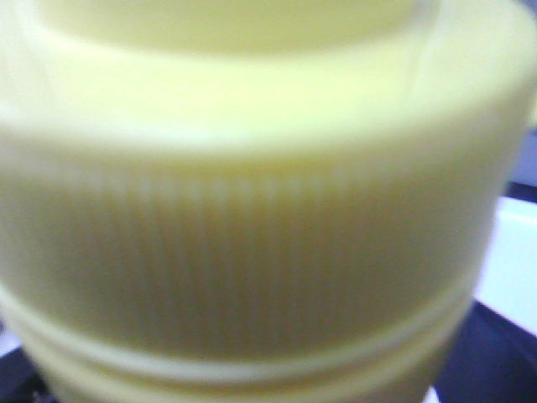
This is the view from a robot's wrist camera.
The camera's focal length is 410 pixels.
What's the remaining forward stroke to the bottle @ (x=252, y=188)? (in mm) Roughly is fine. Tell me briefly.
Measured along the approach axis, the fingertips are short of the bottle @ (x=252, y=188) by 19 millimeters.
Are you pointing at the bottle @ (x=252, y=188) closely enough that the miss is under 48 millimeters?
Yes
